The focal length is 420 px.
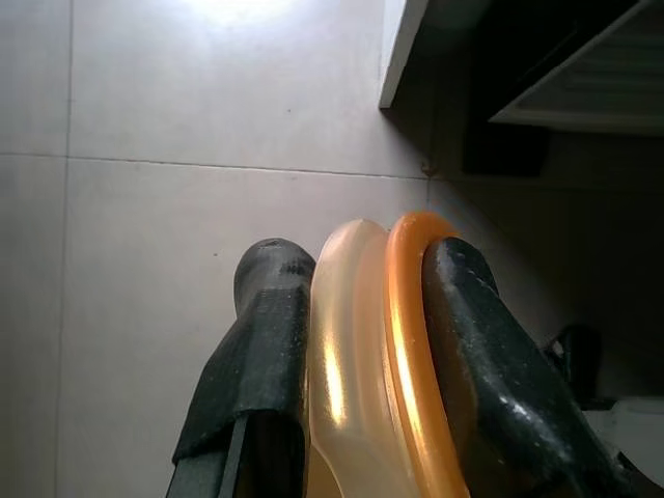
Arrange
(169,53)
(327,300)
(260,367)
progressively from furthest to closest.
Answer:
(169,53)
(327,300)
(260,367)

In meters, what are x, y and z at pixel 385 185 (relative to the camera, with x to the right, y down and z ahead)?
(0.076, -0.097, 0.652)

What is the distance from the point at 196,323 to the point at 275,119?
1.131 feet

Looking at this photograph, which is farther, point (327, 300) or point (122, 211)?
point (122, 211)

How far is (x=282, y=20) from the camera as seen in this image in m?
0.645

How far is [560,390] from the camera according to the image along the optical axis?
6.0 centimetres

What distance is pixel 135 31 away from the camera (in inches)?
25.71

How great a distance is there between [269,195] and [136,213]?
21.6cm

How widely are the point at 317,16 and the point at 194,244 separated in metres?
0.402

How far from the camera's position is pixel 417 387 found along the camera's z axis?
67 mm

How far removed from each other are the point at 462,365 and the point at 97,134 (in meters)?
0.747

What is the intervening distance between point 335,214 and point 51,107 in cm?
48.4

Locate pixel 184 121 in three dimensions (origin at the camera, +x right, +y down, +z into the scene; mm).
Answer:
(-238, -198, 659)

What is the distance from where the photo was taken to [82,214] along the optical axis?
0.673m

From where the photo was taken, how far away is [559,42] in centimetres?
34.5

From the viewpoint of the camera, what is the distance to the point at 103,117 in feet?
2.175

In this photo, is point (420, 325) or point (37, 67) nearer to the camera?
point (420, 325)

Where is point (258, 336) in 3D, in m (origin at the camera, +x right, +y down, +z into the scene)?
(-0.012, 0.014, 0.066)

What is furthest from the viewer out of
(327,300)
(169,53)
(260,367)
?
(169,53)

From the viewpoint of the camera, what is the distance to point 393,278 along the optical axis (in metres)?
0.081

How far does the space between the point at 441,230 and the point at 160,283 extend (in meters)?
0.649

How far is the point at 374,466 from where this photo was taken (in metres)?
0.066

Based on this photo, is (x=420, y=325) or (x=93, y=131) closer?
(x=420, y=325)
